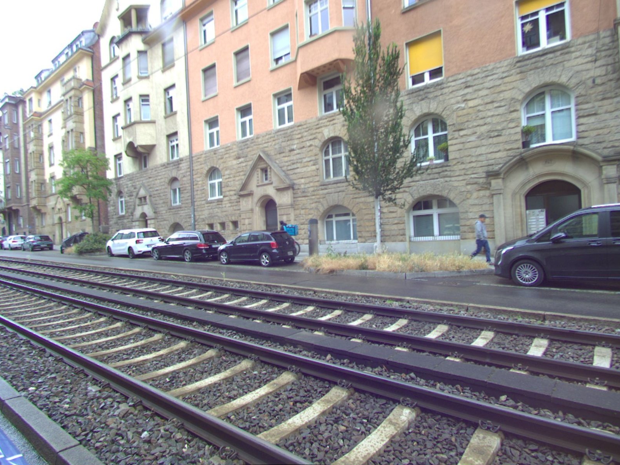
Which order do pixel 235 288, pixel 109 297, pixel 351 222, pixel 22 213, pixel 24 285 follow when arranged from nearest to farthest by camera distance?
pixel 109 297 < pixel 235 288 < pixel 24 285 < pixel 351 222 < pixel 22 213

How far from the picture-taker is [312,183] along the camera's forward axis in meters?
19.6

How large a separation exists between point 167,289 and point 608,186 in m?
13.6

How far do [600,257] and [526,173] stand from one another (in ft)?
18.9

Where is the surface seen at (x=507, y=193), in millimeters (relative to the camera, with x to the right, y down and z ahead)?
(7034, -1334, 14223)

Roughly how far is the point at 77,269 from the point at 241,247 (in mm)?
7489

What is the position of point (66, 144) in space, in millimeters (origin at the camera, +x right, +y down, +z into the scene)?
(-24381, -8541, 37313)

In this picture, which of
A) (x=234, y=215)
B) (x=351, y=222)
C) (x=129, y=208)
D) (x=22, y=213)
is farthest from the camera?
(x=22, y=213)

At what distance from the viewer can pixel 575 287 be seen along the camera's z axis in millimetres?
9296

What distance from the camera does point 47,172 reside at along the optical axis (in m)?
43.1

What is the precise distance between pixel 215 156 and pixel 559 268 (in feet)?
65.3

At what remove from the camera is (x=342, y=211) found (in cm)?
1912

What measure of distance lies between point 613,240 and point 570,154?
5.49m

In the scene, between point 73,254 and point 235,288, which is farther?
point 73,254

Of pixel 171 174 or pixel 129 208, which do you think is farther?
pixel 129 208

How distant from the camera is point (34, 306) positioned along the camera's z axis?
8.59m

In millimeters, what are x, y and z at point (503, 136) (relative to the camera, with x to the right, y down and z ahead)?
(6910, -3358, 14258)

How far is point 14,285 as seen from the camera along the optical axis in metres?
12.1

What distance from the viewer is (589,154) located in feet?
41.3

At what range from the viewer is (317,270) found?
13.4 meters

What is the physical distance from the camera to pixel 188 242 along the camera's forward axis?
61.0 feet

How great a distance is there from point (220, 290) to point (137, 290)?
2847 millimetres

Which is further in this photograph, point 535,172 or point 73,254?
point 73,254
